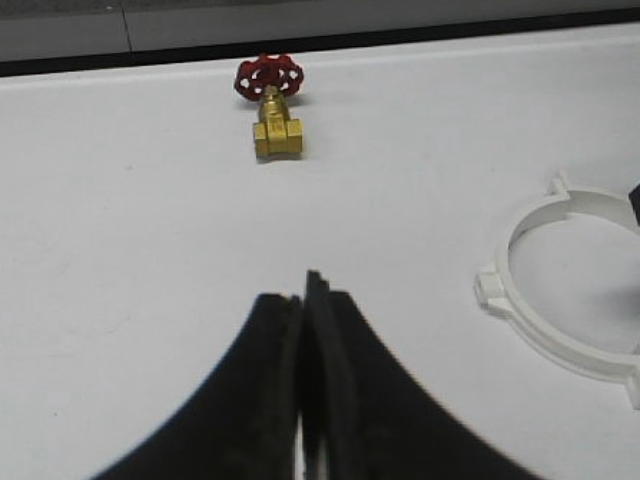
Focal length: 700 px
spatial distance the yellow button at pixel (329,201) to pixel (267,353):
Not visible
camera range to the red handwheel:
50.9 centimetres
